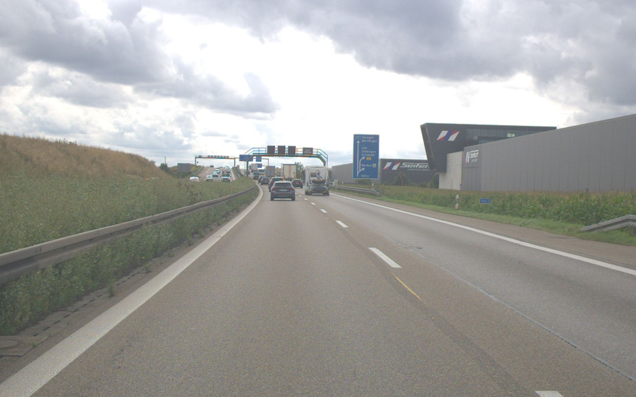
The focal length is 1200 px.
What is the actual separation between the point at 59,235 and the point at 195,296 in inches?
90.5

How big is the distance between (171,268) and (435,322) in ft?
25.8

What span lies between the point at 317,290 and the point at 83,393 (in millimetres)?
8087

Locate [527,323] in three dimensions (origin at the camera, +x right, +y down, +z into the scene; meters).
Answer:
(2.25, 1.33, 12.82)

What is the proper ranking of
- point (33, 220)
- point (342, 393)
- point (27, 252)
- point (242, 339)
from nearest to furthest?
point (342, 393), point (242, 339), point (27, 252), point (33, 220)

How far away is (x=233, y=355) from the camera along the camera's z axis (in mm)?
10254

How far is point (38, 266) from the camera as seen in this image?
12.7m

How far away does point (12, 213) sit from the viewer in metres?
13.7

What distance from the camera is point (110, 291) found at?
16.3 metres

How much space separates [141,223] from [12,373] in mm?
11370

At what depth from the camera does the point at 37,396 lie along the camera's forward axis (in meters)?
8.29

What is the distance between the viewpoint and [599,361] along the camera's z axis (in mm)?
10263

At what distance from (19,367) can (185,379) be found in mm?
1482

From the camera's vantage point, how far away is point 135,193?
69.6ft

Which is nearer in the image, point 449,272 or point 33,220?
point 33,220

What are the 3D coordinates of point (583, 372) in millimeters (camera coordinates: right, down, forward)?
(2106, 1376, 9523)

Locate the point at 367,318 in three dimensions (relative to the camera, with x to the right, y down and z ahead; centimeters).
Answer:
(54, 131, 1311)

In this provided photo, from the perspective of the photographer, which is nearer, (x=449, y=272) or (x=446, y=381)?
(x=446, y=381)

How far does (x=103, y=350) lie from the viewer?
10526 mm

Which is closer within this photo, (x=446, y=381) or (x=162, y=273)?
(x=446, y=381)

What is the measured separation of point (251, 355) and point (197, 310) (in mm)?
3630

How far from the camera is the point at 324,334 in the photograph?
11.8 m

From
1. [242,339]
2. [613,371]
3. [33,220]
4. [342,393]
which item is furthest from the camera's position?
[33,220]
